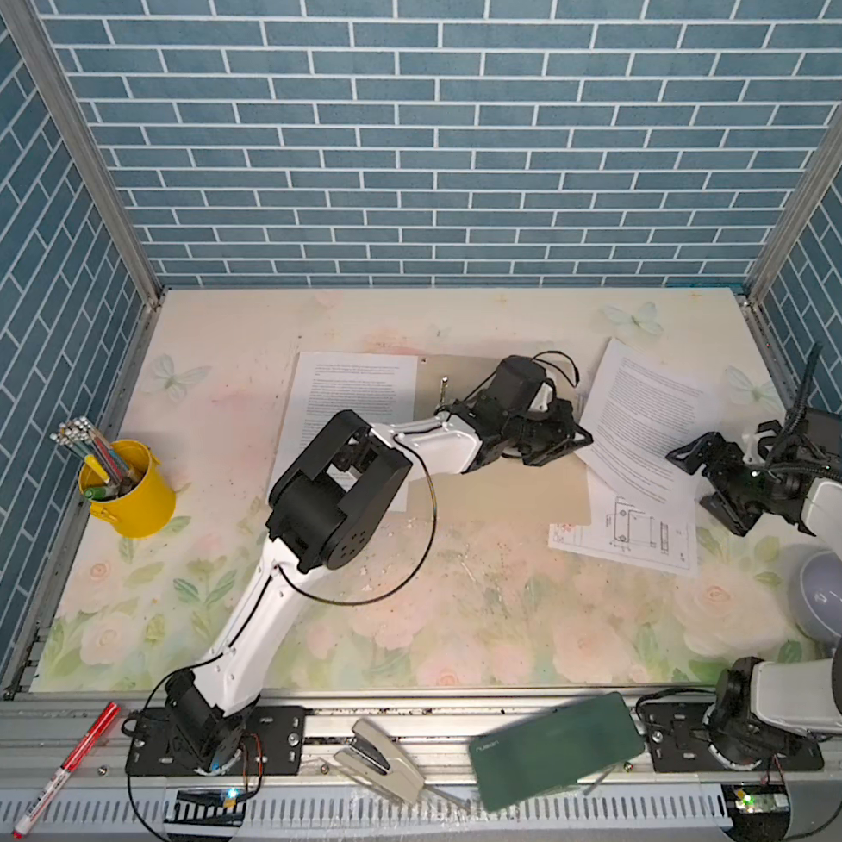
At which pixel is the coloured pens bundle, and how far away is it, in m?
(81, 433), 0.828 m
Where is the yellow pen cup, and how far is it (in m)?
(124, 483), 0.826 m
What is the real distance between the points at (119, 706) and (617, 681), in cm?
61.7
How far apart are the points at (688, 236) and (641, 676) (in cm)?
76.4
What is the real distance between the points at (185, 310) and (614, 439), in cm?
82.1
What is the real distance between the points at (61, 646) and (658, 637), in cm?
77.8
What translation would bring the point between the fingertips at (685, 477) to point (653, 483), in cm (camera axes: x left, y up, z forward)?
2.6, -2.2, 5.7
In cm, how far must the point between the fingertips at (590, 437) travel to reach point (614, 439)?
8.1
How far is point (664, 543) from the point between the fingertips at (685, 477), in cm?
10.1
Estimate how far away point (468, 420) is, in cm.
79.6
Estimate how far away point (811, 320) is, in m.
1.117
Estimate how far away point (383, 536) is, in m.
0.922
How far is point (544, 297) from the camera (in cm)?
125.5
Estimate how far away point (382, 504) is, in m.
0.607
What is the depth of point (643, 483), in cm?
97.4
